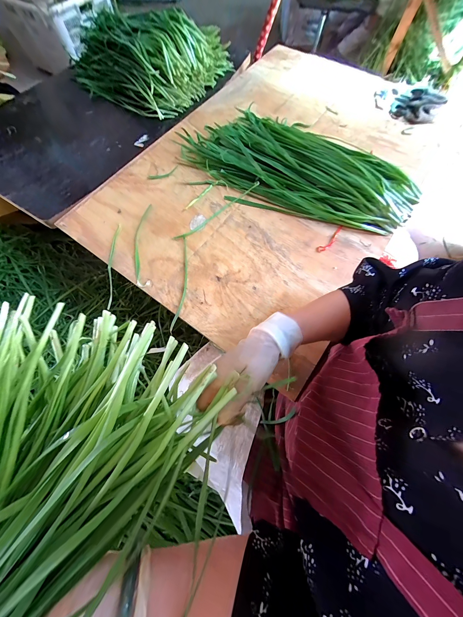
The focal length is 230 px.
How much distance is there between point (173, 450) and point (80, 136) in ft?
2.78

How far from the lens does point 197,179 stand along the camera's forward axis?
53.8cm

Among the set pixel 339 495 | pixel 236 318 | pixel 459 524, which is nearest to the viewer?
pixel 459 524

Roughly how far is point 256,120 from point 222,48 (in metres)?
0.36

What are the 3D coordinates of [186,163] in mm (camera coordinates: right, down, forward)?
(-108, -352, 551)

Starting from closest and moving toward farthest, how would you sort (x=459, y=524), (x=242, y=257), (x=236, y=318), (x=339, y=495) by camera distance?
(x=459, y=524) → (x=339, y=495) → (x=236, y=318) → (x=242, y=257)

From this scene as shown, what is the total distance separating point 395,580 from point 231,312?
0.34m

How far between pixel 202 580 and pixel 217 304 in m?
0.34

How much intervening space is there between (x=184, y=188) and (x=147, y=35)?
41.9 cm

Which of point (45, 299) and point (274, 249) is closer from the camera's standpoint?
point (274, 249)

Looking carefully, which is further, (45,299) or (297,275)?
(45,299)

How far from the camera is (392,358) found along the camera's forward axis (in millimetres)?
216

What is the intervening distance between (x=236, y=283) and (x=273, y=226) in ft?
0.51

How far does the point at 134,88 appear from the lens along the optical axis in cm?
64.0

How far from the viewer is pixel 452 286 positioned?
17.6cm

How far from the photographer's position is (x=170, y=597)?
19.7 cm

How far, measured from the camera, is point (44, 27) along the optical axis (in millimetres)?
1361

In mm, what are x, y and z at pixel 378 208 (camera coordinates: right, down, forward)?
(293, -200, 453)

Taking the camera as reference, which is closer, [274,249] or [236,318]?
[236,318]

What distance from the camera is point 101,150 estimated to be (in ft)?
1.96

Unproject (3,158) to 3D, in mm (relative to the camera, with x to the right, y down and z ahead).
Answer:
(-602, -397, 603)

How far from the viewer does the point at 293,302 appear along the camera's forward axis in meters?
0.42

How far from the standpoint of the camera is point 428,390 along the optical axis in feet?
0.60
